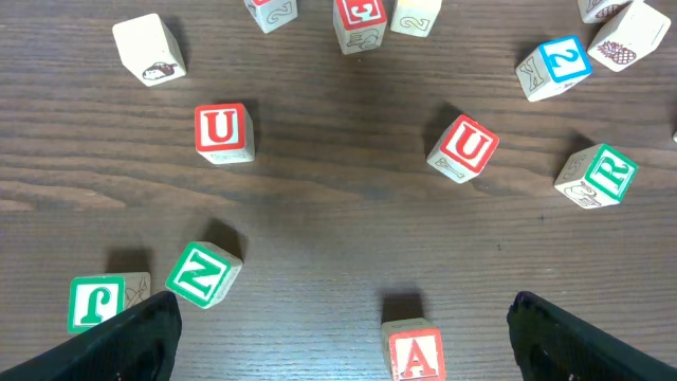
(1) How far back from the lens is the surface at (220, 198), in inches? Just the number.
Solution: 9.2
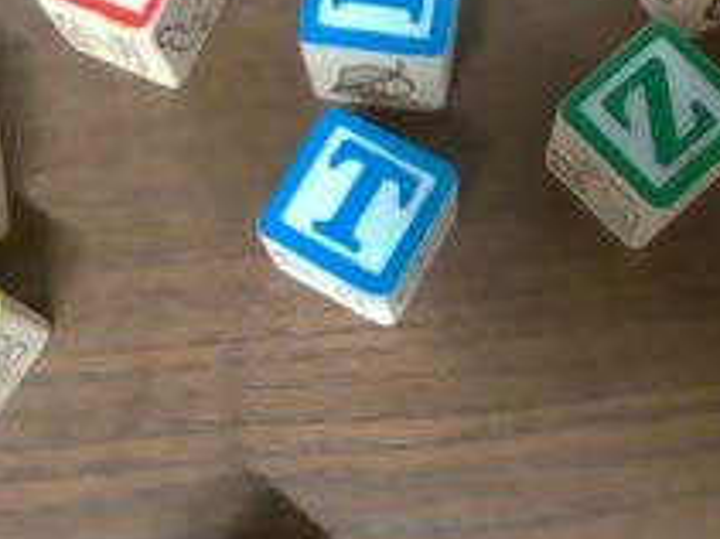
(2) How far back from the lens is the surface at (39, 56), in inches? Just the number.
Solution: 10.3
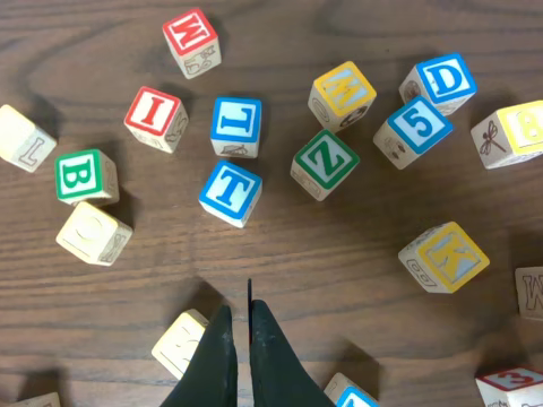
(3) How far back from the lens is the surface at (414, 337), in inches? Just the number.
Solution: 9.4
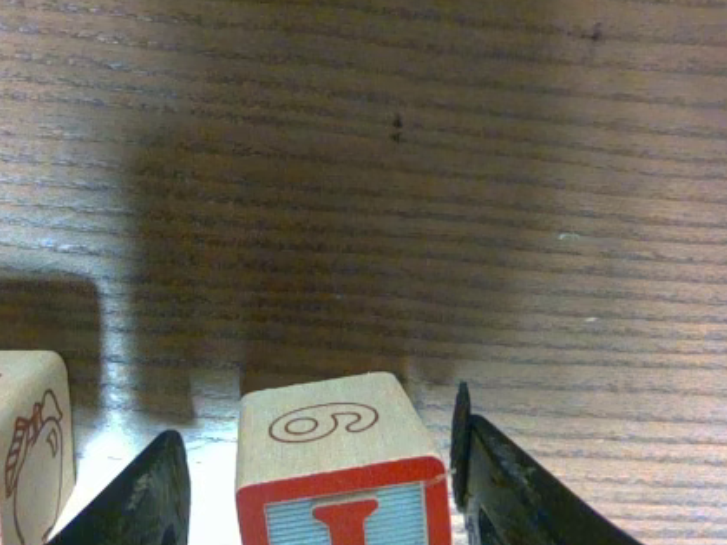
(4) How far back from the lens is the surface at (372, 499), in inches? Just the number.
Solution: 3.0
